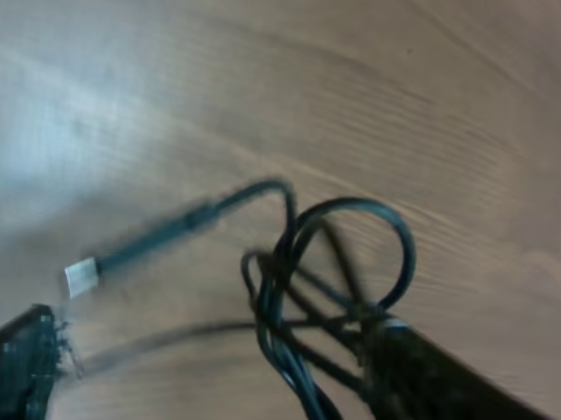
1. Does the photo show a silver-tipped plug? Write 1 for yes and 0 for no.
1
